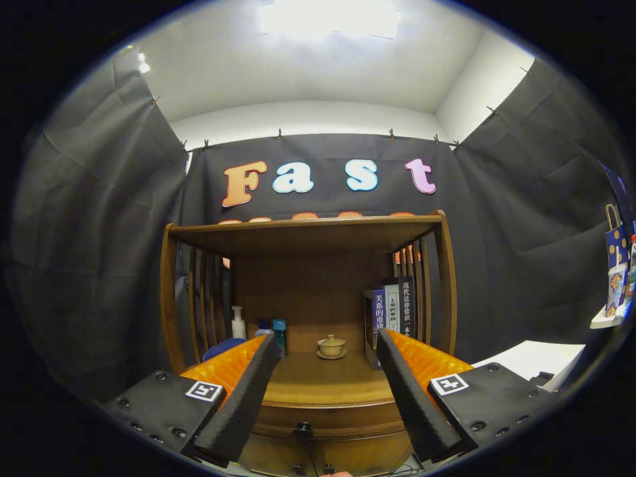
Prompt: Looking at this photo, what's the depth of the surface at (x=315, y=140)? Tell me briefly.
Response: About 152 centimeters.

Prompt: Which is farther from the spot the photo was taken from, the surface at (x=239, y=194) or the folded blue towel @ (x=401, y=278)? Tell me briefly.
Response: I can't see the folded blue towel here.

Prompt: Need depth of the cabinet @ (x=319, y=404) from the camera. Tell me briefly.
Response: It's roughly 30 centimeters from the lens.

